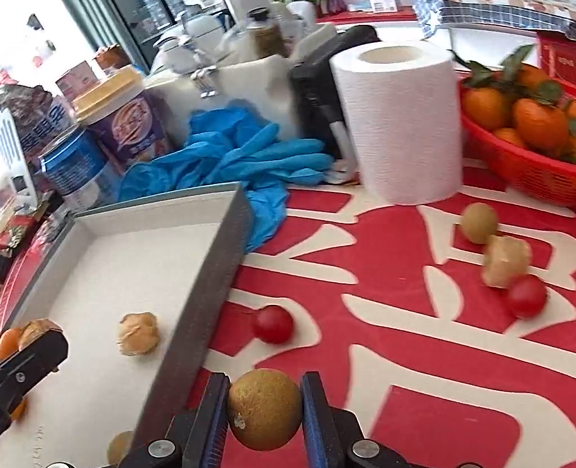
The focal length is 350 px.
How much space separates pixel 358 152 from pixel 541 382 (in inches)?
7.14

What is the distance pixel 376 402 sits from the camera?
0.146 meters

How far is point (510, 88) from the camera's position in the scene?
7.83 inches

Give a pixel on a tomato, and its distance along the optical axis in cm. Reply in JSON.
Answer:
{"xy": [271, 323], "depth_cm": 17.6}

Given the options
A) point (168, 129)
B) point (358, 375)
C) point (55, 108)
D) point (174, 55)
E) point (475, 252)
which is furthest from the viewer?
point (55, 108)

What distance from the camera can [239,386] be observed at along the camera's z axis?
0.098 m

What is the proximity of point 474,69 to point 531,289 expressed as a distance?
16.6cm

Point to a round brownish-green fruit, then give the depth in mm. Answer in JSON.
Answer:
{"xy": [265, 410], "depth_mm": 92}

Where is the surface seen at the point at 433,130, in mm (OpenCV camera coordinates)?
(89, -67, 196)

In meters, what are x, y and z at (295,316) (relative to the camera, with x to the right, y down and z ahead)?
(0.005, 0.047, 0.195)

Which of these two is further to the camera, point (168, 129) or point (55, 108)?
point (55, 108)

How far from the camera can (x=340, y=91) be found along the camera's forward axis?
0.697ft

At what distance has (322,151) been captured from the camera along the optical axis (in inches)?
11.60

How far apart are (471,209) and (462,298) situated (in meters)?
0.054

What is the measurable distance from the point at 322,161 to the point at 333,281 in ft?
0.364

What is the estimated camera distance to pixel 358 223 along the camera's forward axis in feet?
0.774

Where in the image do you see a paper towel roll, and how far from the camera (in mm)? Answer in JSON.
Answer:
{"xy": [403, 122], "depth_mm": 195}

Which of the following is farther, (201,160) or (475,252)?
(201,160)

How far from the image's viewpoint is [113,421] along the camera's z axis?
170 millimetres

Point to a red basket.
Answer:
(561, 178)

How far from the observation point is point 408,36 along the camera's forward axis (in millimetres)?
1327

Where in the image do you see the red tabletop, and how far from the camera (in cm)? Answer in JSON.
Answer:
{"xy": [431, 359], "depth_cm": 15.3}
